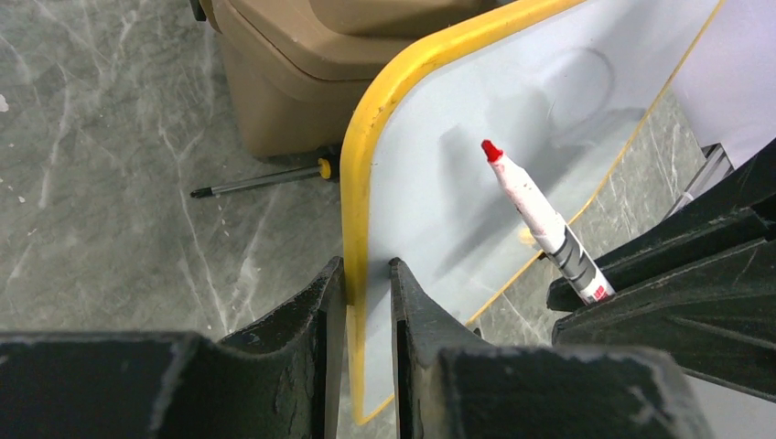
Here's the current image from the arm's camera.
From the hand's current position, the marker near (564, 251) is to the right.
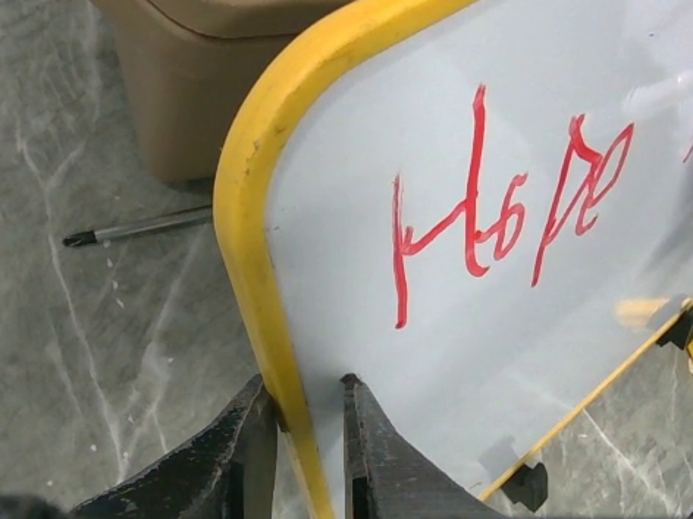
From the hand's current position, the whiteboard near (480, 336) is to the right.
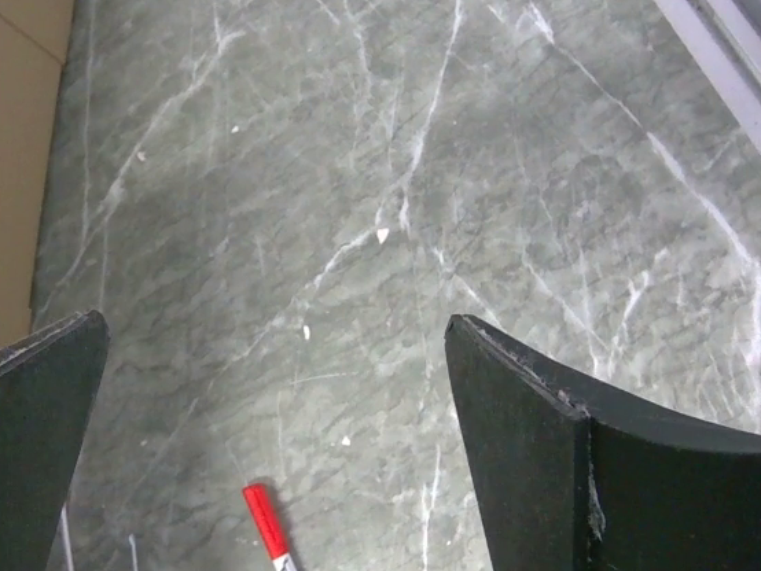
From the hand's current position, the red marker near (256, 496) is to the left.
